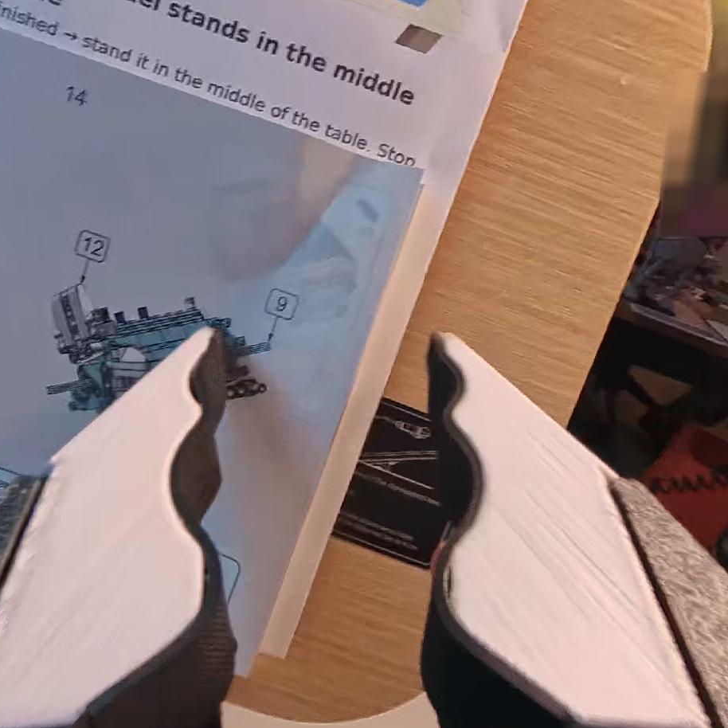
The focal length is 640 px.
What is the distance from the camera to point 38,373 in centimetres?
15.3

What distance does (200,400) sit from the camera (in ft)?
0.377

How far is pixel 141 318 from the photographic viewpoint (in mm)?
155

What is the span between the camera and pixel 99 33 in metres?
0.152

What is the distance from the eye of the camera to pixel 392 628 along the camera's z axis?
172mm

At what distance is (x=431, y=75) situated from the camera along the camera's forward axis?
15.9cm
